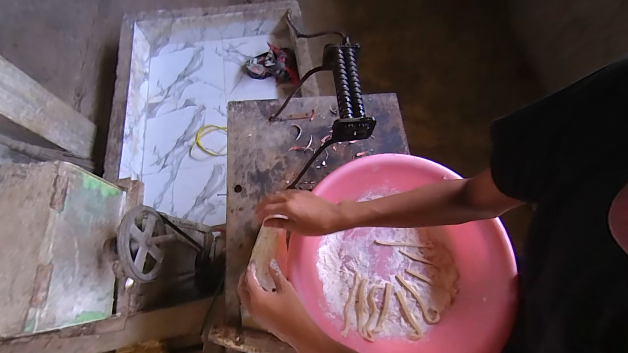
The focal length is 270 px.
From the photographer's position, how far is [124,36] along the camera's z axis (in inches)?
63.16

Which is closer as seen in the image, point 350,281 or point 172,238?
point 350,281

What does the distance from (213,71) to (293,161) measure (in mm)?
1515

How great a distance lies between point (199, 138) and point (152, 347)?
1.106 meters

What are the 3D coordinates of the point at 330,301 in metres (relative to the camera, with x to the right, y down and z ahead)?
(0.034, 0.259, 0.548)

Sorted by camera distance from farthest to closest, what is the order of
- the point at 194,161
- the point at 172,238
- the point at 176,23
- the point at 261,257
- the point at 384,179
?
the point at 176,23, the point at 194,161, the point at 172,238, the point at 384,179, the point at 261,257

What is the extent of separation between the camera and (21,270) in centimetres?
51.0

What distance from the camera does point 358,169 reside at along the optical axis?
1.834 feet

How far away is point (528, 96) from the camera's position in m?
1.685

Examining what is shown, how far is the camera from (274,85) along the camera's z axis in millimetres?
1771

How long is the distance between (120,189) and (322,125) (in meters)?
0.627

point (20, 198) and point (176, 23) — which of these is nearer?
point (20, 198)

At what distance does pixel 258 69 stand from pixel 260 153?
127.4 centimetres

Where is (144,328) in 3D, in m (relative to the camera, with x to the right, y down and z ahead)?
(-0.452, 0.406, 0.706)

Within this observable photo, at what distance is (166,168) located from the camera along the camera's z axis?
1.549 meters

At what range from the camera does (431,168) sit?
563mm

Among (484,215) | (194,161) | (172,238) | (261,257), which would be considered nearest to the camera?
(484,215)

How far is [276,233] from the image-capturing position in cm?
51.1

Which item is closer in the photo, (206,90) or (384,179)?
(384,179)

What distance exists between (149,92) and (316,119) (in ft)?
5.023

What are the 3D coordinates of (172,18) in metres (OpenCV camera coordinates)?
(-0.934, -1.043, 1.745)

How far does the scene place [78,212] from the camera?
630 millimetres

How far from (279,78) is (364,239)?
4.634 feet
